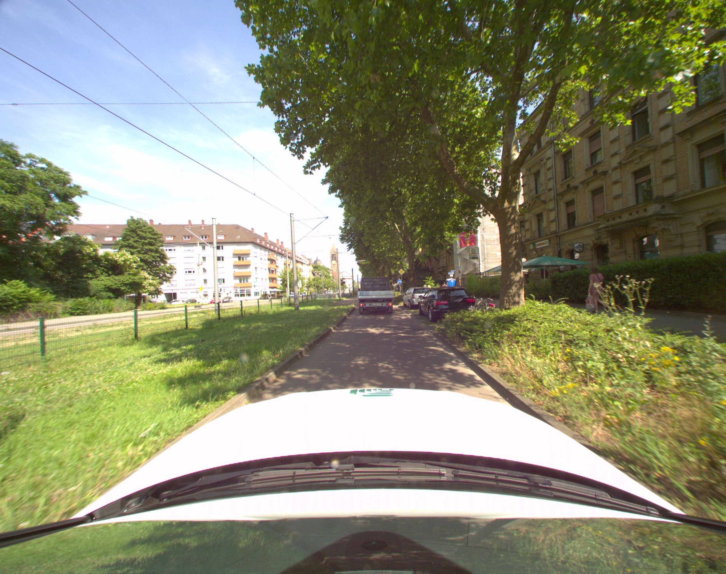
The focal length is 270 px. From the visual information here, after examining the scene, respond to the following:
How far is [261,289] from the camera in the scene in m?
77.5

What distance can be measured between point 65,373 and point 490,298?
11.3 m

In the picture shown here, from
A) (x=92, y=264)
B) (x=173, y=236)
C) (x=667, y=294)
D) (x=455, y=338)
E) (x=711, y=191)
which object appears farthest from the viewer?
(x=173, y=236)

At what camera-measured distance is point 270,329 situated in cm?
1074

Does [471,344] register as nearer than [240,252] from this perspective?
Yes

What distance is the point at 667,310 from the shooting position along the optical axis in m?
9.07

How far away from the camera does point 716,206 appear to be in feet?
40.5

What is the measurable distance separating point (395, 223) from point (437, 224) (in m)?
1.81

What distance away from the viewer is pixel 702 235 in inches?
515

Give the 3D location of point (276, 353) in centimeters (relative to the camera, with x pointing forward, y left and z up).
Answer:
(632, 212, -155)

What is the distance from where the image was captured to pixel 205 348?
295 inches

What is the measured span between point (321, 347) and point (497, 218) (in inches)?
241

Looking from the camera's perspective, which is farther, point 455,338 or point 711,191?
point 711,191

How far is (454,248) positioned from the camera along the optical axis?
42.0 metres

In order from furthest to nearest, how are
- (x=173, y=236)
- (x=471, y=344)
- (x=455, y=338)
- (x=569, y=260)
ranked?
(x=173, y=236)
(x=569, y=260)
(x=455, y=338)
(x=471, y=344)

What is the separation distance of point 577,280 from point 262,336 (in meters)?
14.0

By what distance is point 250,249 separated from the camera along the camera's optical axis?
71874 mm

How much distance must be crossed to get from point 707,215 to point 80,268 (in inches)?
2191

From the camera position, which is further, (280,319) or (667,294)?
(280,319)

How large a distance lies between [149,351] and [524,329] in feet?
31.6

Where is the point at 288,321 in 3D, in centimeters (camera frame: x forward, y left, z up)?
(1342, 393, -176)

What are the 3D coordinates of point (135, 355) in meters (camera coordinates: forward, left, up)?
(7.22, 6.19, -1.84)

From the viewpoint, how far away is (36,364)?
6.68 metres
